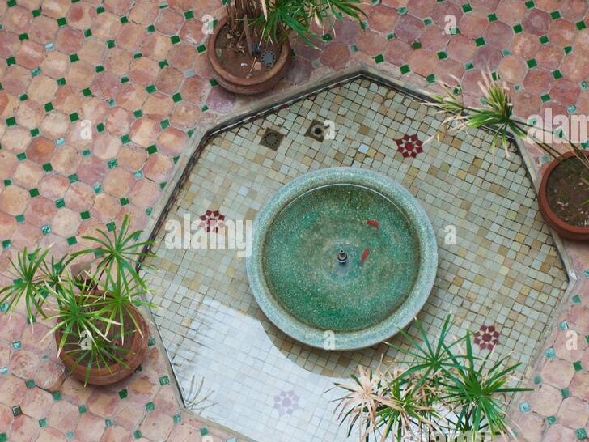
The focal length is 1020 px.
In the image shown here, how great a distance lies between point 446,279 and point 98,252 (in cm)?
289

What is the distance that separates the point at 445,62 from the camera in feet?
29.5

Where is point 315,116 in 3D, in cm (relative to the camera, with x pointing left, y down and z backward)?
(-17, -90, -890)

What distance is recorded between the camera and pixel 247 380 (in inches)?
329

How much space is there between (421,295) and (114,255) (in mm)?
2522

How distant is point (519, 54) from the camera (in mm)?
9011

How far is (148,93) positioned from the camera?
8.81 m

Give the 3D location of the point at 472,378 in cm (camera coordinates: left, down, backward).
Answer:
(-124, 110, -720)

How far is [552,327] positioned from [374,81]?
2561 mm

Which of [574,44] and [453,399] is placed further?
[574,44]

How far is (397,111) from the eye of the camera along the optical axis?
8.94 metres

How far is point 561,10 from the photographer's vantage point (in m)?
9.10

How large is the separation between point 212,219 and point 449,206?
6.57 ft

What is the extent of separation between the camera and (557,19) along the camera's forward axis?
909 centimetres

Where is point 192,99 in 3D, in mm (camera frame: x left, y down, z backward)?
(877, -1043, -8820)

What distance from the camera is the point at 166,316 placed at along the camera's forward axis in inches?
331

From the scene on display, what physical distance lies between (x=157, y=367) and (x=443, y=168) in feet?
9.66

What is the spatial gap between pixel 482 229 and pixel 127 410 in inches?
130

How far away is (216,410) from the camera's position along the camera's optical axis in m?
8.30
